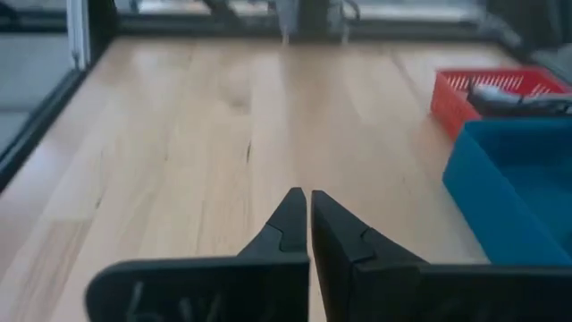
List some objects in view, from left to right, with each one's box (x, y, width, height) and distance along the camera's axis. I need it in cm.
red plastic basket: [431, 68, 139, 72], 34.0 cm
blue plastic bin: [443, 119, 129, 146], 31.8 cm
black and silver tool: [467, 83, 105, 34], 34.8 cm

